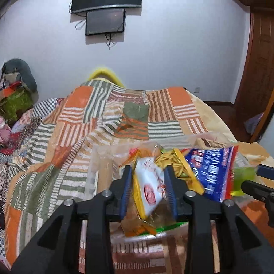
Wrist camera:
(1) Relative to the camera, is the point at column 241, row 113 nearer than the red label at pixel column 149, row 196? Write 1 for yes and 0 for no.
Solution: 0
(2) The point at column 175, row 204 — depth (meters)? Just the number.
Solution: 0.069
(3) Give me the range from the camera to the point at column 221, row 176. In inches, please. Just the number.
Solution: 4.8
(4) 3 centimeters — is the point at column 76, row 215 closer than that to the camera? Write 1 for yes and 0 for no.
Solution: 0
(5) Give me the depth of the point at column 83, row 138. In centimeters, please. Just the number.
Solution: 33.0
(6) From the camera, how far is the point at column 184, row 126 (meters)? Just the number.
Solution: 0.469
